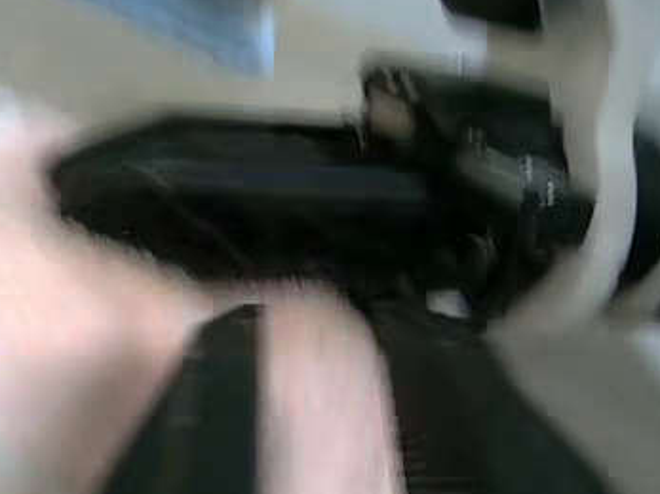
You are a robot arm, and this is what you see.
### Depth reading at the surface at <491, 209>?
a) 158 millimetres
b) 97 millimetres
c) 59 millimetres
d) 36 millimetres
a

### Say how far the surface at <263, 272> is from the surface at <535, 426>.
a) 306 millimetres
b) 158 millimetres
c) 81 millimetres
c

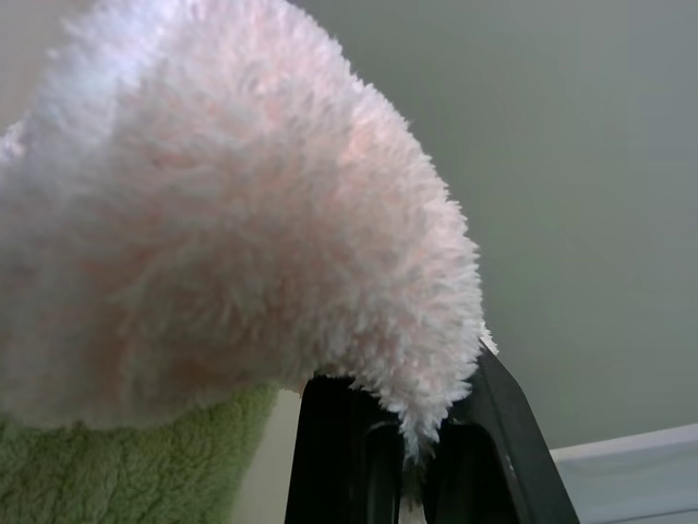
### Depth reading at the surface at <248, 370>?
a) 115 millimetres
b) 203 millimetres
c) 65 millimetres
c

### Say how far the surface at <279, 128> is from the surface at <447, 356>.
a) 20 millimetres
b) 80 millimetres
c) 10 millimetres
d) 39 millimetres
d

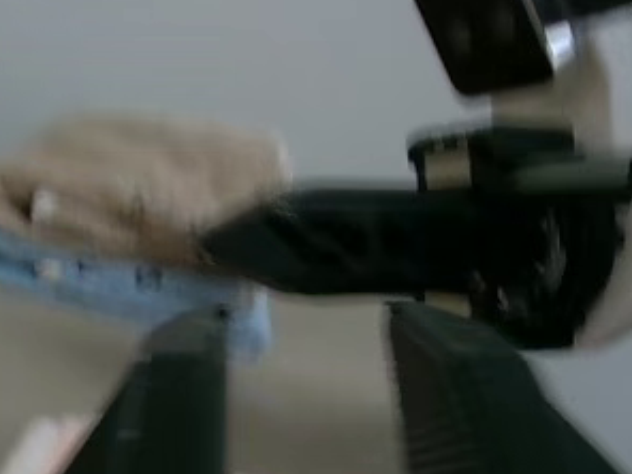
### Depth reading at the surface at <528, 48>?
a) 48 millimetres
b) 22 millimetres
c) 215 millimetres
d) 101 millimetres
c

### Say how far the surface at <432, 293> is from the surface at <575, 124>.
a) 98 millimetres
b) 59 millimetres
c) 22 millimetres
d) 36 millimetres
b

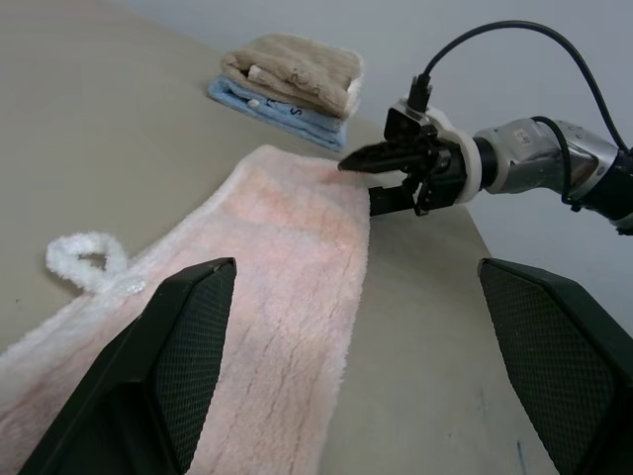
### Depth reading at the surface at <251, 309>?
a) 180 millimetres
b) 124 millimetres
a

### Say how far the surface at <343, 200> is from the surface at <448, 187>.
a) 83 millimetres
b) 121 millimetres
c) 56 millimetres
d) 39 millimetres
a

